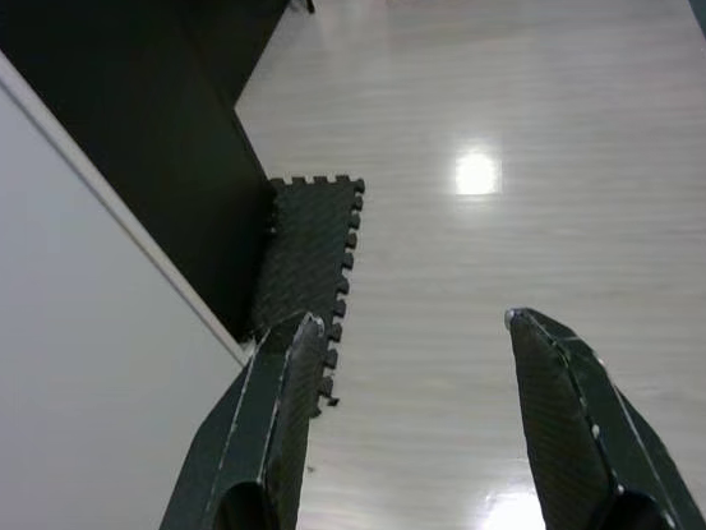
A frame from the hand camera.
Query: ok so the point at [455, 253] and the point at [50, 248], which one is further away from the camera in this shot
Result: point at [455, 253]
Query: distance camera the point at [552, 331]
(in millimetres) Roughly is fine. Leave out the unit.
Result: 91
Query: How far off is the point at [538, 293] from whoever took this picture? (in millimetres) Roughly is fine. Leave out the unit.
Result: 907
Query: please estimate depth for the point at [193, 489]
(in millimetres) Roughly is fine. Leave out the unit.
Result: 67
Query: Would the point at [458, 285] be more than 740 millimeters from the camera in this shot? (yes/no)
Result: Yes.
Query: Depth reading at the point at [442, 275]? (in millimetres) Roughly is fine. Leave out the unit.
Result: 974
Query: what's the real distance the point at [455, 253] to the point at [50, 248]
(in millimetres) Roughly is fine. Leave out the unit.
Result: 727
